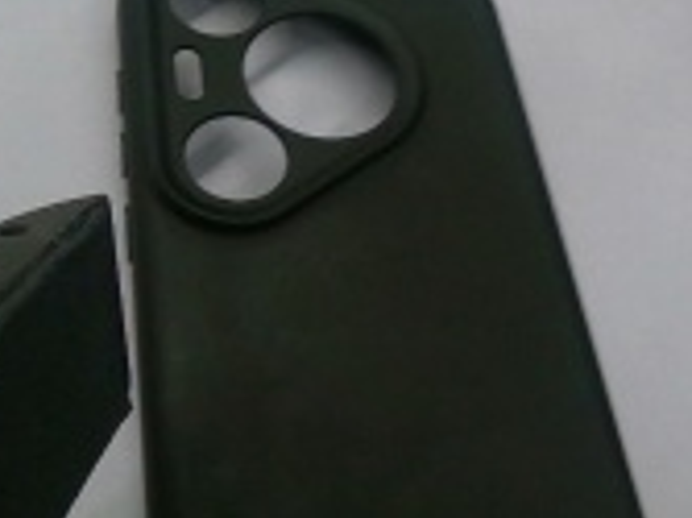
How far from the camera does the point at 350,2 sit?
178 millimetres

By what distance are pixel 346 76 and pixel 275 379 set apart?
0.229ft

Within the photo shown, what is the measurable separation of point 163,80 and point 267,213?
0.03 m

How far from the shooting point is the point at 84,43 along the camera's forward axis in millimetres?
178

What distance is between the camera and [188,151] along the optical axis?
164mm

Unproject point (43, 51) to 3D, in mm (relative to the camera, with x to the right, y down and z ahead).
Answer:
(-57, -40, 175)

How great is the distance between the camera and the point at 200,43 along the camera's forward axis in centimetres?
16.9

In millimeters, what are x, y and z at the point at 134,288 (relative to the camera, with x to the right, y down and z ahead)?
(-34, 5, 152)

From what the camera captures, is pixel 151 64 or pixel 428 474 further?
pixel 151 64

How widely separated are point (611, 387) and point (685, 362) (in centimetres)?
1.8

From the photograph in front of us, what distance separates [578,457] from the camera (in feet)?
0.48

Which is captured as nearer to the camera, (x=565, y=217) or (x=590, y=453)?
(x=590, y=453)

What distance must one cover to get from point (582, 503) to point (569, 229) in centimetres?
5.7

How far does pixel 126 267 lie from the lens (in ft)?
0.52

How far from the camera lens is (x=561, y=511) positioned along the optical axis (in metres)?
0.14

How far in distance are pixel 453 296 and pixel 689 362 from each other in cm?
5.1

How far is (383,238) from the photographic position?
15.9 centimetres

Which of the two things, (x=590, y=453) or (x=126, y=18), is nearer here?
(x=590, y=453)

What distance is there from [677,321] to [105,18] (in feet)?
0.42

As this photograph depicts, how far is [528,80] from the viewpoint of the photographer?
0.635 ft

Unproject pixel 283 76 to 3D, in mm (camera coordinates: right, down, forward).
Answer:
(-12, -37, 181)
